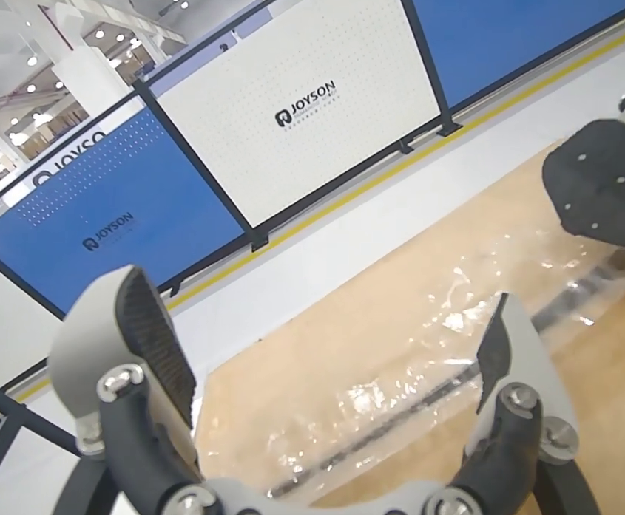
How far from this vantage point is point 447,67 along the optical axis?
2.22 m

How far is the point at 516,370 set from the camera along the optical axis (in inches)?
3.61

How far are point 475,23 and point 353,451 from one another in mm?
2659

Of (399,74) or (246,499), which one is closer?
(246,499)

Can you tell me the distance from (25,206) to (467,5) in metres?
2.91

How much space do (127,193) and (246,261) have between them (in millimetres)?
863

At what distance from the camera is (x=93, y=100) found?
3.95 meters

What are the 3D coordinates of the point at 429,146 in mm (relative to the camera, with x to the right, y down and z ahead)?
(775, -735, 2361)

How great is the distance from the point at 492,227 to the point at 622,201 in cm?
9.1

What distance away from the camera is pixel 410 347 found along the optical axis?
173mm

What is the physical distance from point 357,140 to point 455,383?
2.38 meters

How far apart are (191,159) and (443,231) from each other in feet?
7.41

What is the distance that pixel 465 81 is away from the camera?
2.28 metres

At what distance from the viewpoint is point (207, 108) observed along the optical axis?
2.14 m

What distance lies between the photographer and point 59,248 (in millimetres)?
2288

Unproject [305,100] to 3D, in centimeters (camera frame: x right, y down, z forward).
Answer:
(-3.9, -95.7, 220.2)

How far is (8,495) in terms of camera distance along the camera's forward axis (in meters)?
1.67

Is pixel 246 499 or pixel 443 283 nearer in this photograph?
pixel 246 499

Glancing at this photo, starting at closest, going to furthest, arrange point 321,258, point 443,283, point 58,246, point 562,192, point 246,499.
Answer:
point 246,499, point 562,192, point 443,283, point 321,258, point 58,246

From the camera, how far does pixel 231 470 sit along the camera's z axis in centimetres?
16.9

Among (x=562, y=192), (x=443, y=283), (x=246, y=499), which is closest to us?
(x=246, y=499)

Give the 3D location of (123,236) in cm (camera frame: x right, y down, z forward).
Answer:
(-125.5, -13.9, 234.9)

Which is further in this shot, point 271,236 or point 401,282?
point 271,236
